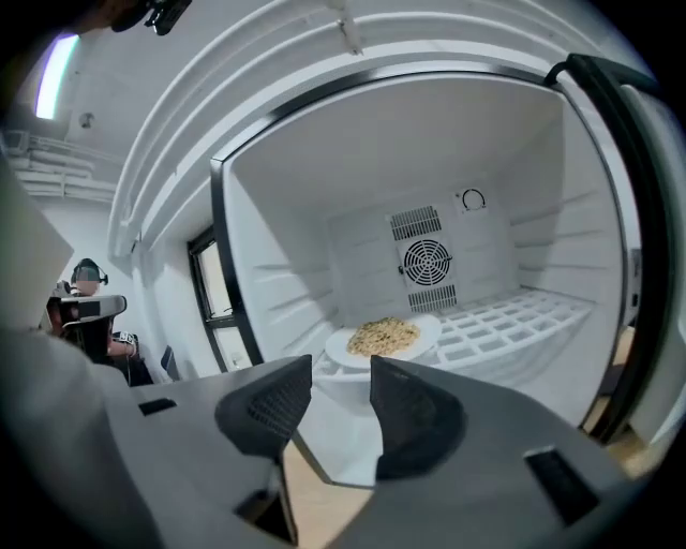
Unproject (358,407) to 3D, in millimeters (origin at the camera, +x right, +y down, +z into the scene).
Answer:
(31, 255, 264)

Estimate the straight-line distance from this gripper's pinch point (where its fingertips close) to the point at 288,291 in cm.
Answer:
9.3

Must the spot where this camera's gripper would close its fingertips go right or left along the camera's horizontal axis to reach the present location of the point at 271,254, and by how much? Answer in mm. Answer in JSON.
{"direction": "left", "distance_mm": 66}

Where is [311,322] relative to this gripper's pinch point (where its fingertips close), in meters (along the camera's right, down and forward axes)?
(-0.033, 0.006, 0.096)

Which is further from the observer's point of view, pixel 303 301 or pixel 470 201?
pixel 470 201

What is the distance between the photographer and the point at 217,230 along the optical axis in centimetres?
12.8

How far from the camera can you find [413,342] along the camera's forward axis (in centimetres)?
17.2

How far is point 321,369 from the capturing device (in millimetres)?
171

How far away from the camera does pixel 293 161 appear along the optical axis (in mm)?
140

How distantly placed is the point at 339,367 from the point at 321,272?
0.15 meters

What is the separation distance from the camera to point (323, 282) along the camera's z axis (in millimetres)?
260

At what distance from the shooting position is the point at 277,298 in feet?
0.51

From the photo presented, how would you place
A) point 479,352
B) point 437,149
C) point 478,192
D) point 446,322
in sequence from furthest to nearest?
point 478,192
point 446,322
point 437,149
point 479,352

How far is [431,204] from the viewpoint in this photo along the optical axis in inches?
10.19

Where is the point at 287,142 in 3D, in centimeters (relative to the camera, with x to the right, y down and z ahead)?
(-4.9, -12.0, 11.6)

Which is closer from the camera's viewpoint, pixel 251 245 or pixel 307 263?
pixel 251 245

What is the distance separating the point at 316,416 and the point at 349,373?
0.08 m

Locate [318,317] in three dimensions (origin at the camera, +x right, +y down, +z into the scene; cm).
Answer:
(-3.3, 5.8, 22.4)

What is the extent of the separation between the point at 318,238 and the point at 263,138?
0.18m

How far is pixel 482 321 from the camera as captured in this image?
162 mm

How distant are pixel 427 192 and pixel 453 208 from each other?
0.188ft

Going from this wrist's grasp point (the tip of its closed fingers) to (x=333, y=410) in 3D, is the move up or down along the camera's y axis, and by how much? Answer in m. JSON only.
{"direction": "down", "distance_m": 0.133}

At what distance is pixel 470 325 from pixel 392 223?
20.6cm

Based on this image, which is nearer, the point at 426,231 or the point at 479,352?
the point at 479,352

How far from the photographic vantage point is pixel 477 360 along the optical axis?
0.362 ft

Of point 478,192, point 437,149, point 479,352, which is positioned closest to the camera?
point 479,352

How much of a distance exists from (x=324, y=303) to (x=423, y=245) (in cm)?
19.8
